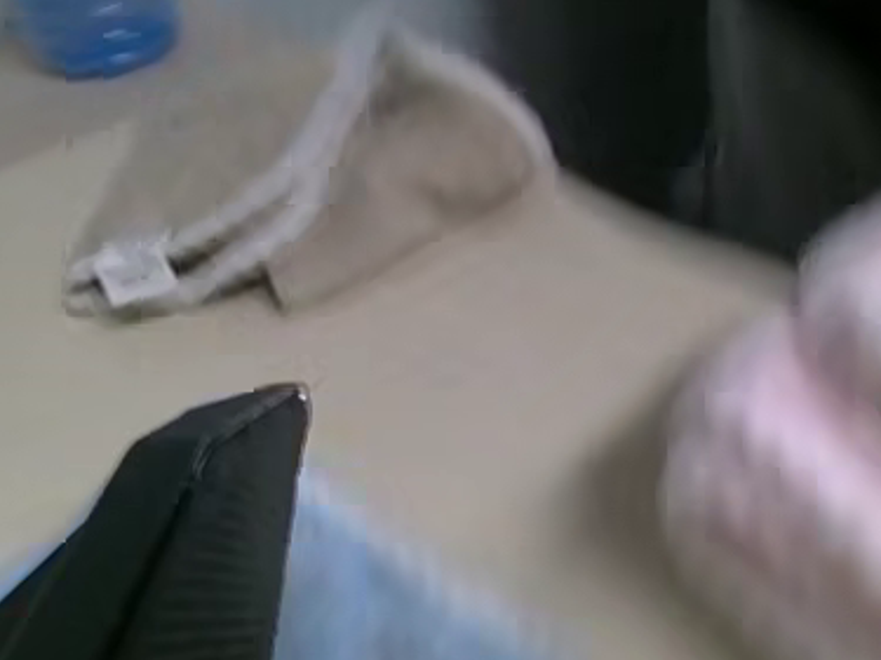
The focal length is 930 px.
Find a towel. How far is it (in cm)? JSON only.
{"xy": [290, 172], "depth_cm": 34.3}
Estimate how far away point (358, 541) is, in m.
0.248
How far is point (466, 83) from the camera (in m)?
0.374
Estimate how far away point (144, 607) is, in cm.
6.3
